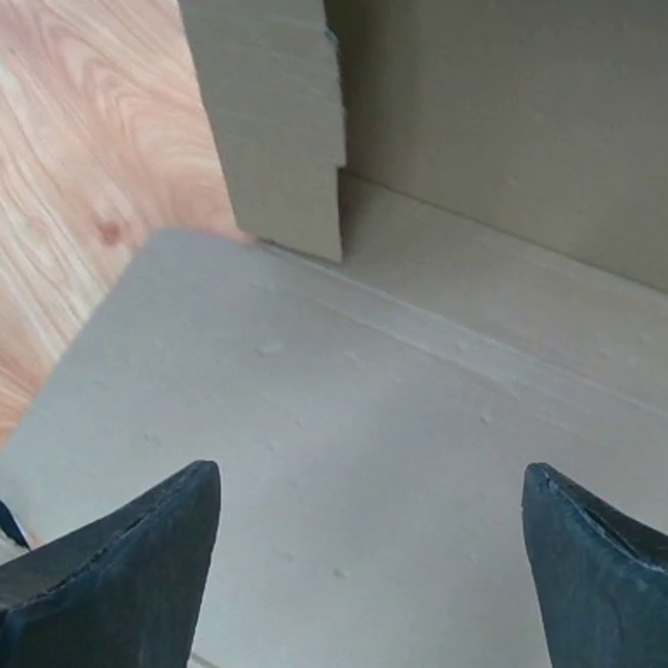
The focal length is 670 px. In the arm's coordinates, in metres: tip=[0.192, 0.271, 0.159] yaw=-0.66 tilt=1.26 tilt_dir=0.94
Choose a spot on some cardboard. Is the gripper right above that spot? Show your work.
Cardboard: pixel (370, 639)
Spot straight below the gripper: (390, 567)
Error right in the image ≈ -0.008 m
Error up in the image ≈ -0.029 m
Image right, in the arm's axes = (cos(yaw), sin(yaw)) = (cos(-0.66), sin(-0.66)) = (0.790, -0.613)
Image up, in the arm's axes = (-sin(yaw), cos(yaw)) = (0.613, 0.790)
Move = error right × image right + error up × image up = -0.008 × (0.790, -0.613) + (-0.029) × (0.613, 0.790) = (-0.024, -0.018) m
Target = tip + move = (0.192, 0.271) + (-0.024, -0.018) = (0.168, 0.253) m
Distance to move = √((-0.024)² + (-0.018)²) = 0.030 m
Lined up (within 0.02 m)? 0.030 ≥ 0.02, so no
